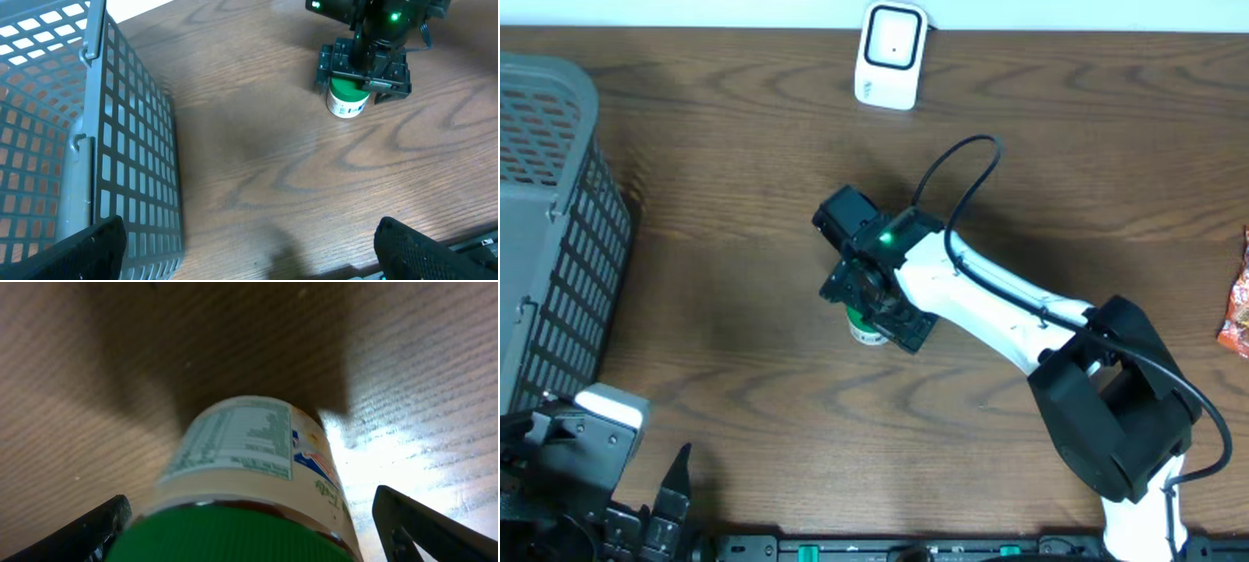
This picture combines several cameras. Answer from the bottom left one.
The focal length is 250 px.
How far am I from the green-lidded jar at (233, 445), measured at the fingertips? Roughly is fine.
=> About 4 cm from the green-lidded jar at (233, 445).
